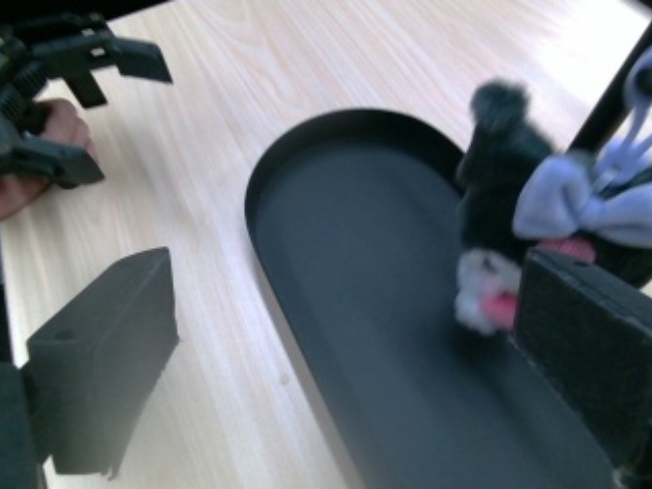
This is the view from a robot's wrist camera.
far object the toy at <528, 194> vs the surface at <394, 345>: The surface at <394, 345>
the surface at <485, 353> or the surface at <634, 412> nearer camera: The surface at <634, 412>
depth of the surface at <19, 170>: 22.3cm
Euclidean the surface at <19, 170>–the toy at <528, 194>: 24.0cm
lens-to-surface at <106, 90> distance: 38.3cm
distant one of the surface at <530, 174>, the surface at <49, 214>: The surface at <49, 214>
dist the surface at <634, 412> to the surface at <485, 353>: 20.4cm
